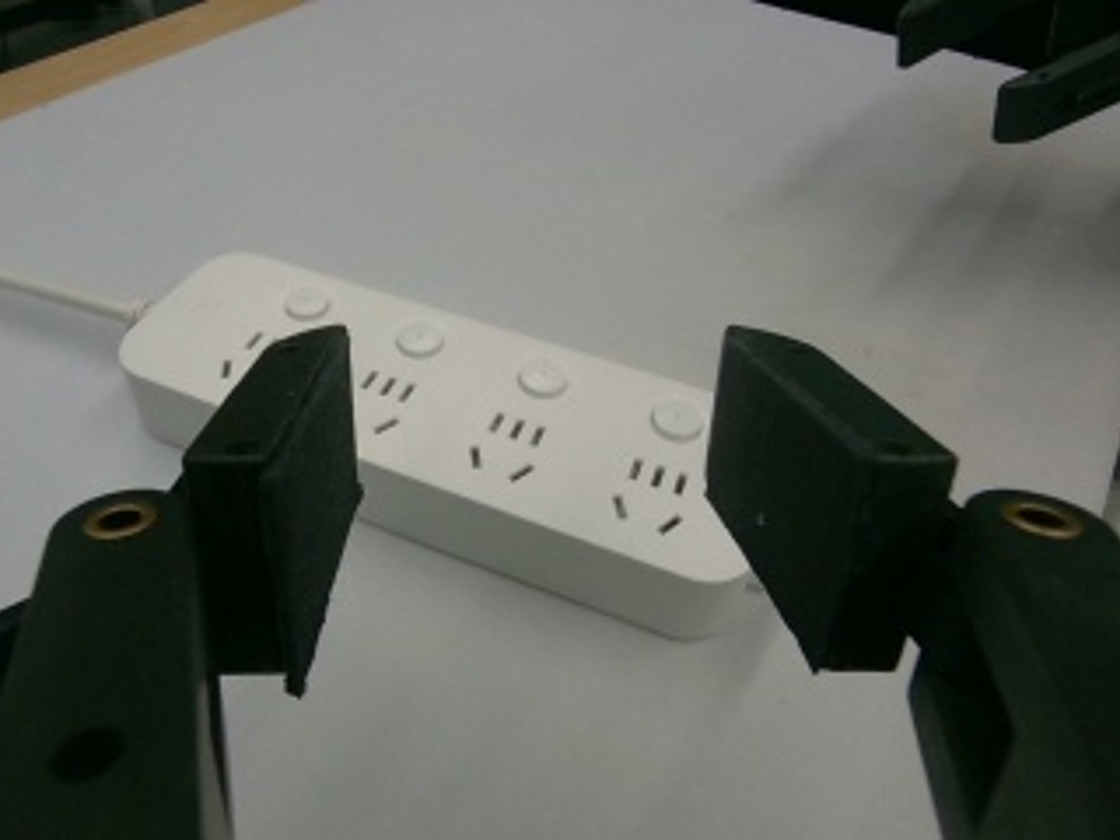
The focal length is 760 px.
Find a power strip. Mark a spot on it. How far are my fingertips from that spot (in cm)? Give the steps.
Where the fingertips would meet: pixel (516, 387), depth ≈ 10.8 cm
Power strip: pixel (530, 446), depth ≈ 22.1 cm
Ahead = object depth − fingertip depth = 22.1 − 10.8 = 11.3 cm
Right of the fingertips ≈ 0.9 cm
Down from the fingertips ≈ 1.2 cm
Total distance = √(ahead² + right² + down²) = √(11.3² + 0.9² + 1.2²) = 11.4 cm
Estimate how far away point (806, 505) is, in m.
0.089
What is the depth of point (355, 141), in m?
0.393
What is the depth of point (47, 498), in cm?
24.0
